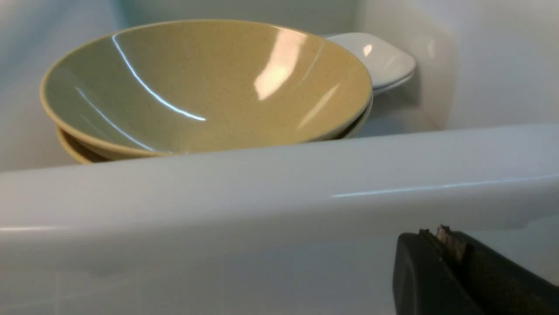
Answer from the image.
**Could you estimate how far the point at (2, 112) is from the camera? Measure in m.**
0.254 m.

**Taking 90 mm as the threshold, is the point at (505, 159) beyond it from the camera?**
Yes.

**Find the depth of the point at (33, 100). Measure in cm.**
29.1 cm.

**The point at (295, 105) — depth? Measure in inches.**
13.0 in.

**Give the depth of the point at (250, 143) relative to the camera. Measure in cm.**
32.6 cm.

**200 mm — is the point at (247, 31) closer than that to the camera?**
No.

